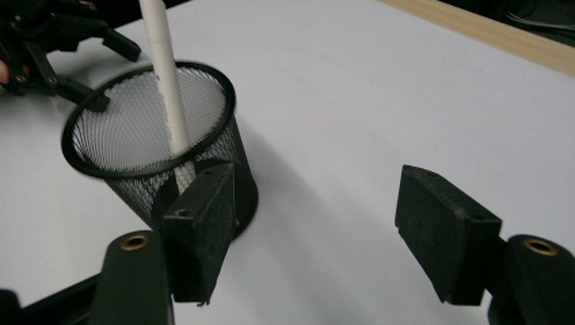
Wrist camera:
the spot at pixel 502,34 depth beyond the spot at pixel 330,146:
12.7 cm
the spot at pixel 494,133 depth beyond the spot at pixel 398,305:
7.6 cm
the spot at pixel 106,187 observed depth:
24.6 cm
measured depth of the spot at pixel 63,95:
27.9 cm
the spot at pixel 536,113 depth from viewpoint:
26.4 cm
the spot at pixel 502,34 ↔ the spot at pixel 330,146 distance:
31.6 cm
